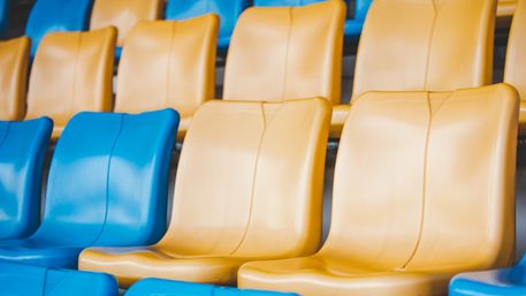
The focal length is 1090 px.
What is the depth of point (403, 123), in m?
2.190
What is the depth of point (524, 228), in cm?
236.3
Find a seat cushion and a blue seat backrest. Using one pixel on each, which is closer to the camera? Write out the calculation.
Seat cushion: at (342, 280), depth ≈ 186.2 cm
Blue seat backrest: at (109, 180), depth ≈ 253.8 cm
Comparison: 186.2 < 253.8
Closer: seat cushion
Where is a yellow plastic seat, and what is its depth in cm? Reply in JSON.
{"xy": [411, 199], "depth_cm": 213.0}
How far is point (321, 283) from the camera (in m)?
1.878
